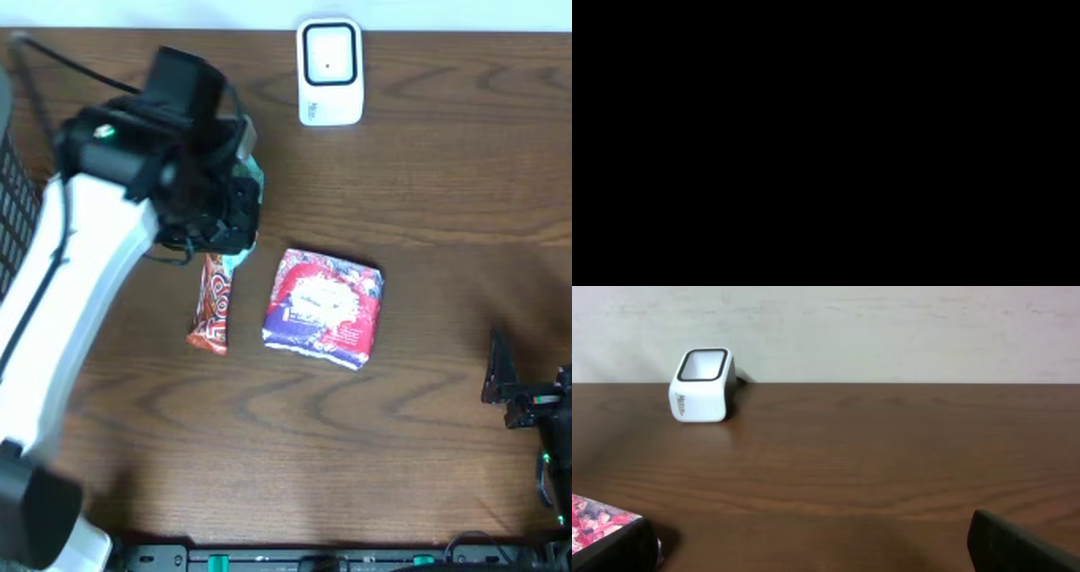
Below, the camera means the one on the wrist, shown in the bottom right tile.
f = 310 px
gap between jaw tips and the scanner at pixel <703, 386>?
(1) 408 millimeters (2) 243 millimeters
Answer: 1
